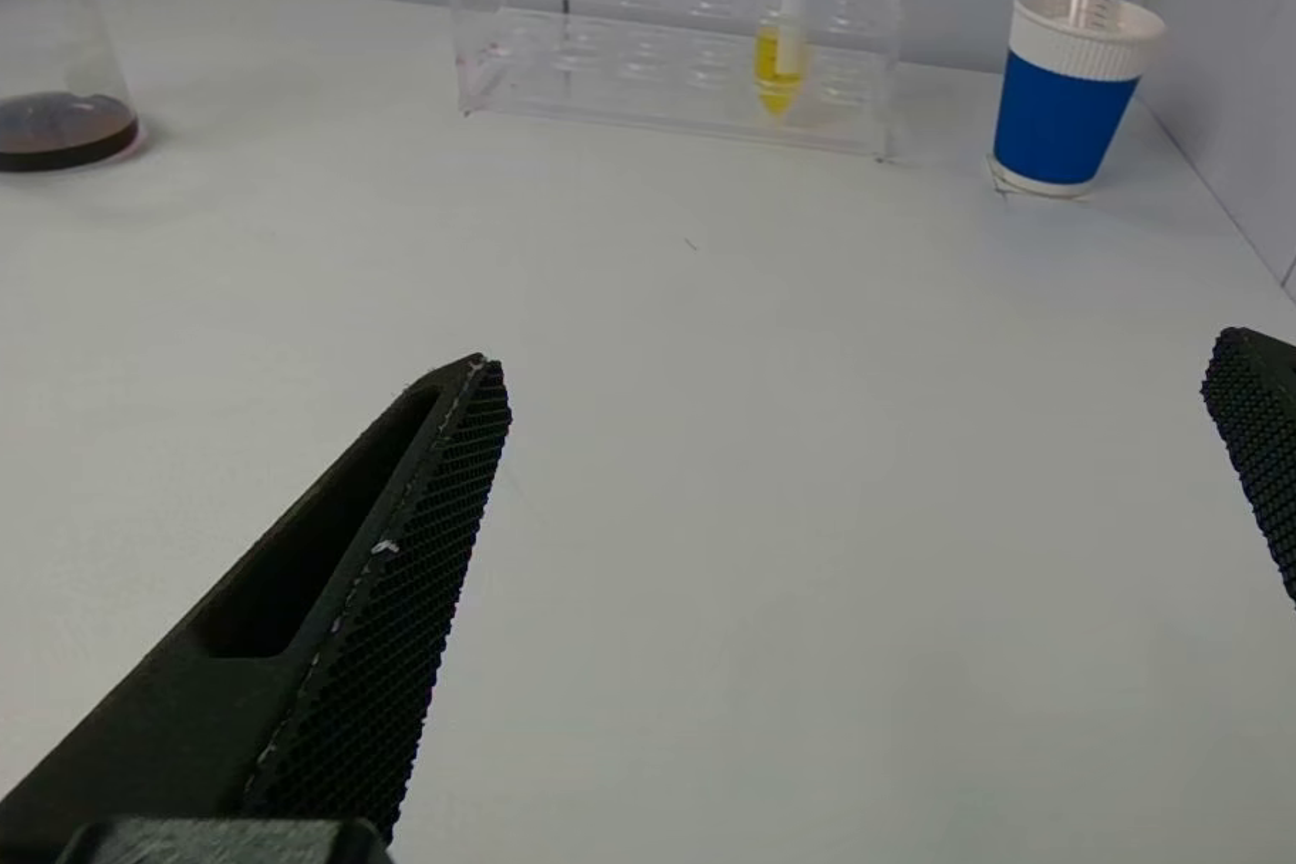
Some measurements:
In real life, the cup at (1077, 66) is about 0.089 metres long.
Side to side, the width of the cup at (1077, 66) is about 0.063 metres.
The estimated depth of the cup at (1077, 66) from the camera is 0.456 metres.
